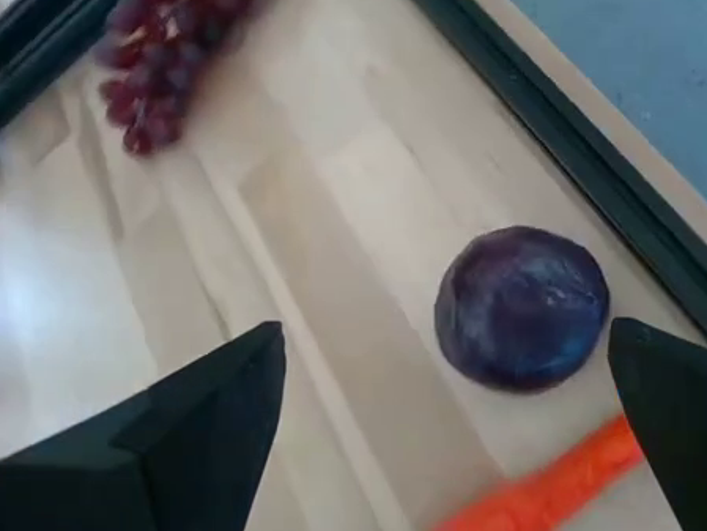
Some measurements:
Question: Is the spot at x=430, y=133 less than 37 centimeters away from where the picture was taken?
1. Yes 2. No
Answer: 1

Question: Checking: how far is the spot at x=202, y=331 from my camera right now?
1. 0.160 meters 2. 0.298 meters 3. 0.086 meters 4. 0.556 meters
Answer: 2

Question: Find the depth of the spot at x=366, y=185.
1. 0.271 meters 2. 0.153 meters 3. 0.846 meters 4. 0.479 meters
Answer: 1

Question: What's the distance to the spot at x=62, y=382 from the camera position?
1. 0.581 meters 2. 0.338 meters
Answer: 2

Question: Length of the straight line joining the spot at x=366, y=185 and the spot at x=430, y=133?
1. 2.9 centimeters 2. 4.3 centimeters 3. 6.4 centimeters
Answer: 2

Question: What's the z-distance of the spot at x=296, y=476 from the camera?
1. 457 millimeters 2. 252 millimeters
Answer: 2

